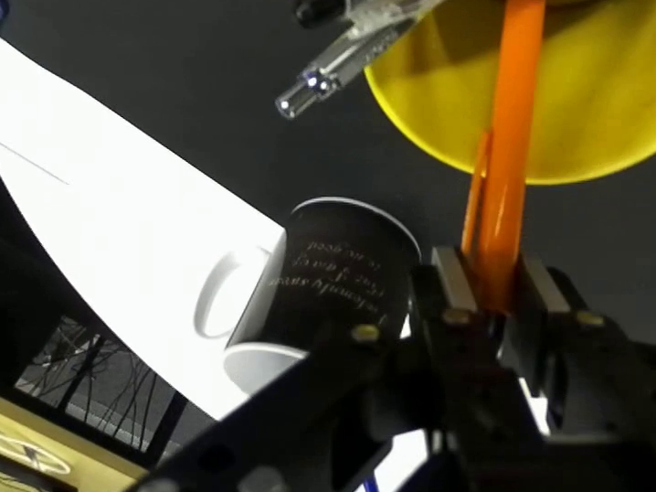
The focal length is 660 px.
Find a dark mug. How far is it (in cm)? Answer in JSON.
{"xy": [333, 281], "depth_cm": 33.7}
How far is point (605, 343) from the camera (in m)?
0.120
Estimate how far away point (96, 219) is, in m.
0.473
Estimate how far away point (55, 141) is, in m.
0.411
